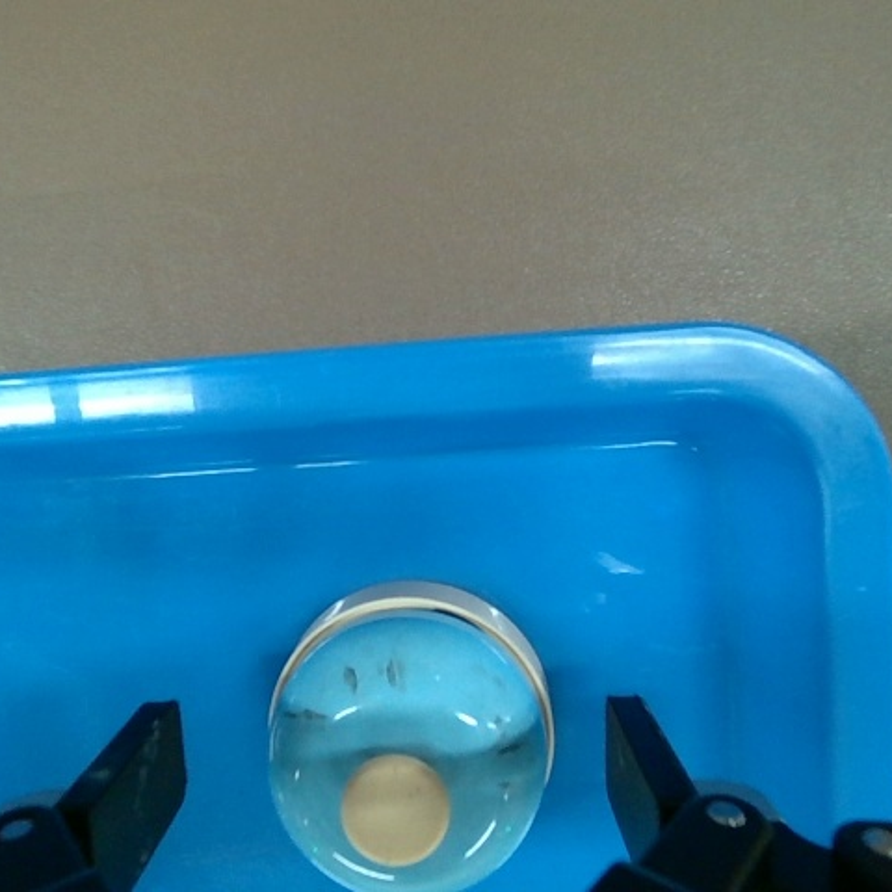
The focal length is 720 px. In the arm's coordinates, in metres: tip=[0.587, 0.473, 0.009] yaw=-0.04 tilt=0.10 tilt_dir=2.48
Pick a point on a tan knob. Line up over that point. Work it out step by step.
Tan knob: at (396, 813)
Going straight down, the gripper lands at: (393, 710)
Offset right in the image ≈ 0.005 m
Offset up in the image ≈ -0.004 m
Image right, in the arm's axes = (cos(yaw), sin(yaw)) = (cos(-0.04), sin(-0.04)) = (0.999, -0.040)
Image up, in the arm's axes = (-sin(yaw), cos(yaw)) = (0.040, 0.999)
Move = offset right · image right + offset up · image up = 0.005 · (0.999, -0.040) + (-0.004) · (0.040, 0.999) = (0.005, -0.004) m
Goal = tip + move = (0.587, 0.473) + (0.005, -0.004) = (0.592, 0.469) m
Length of the move = √(0.005² + (-0.004)²) = 0.006 m
Lined up to begin with (within 0.02 m)? 0.006 < 0.02, so yes
